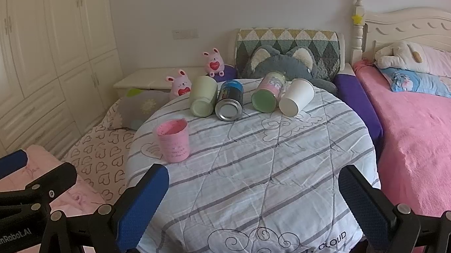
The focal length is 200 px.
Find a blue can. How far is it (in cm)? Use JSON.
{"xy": [229, 107], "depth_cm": 47.2}
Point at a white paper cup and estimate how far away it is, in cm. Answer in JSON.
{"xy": [299, 95], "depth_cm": 48.3}
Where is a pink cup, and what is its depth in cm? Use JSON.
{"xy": [176, 136], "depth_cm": 34.2}
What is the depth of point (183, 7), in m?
1.441
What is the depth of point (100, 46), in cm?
158.6
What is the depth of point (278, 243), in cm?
23.3
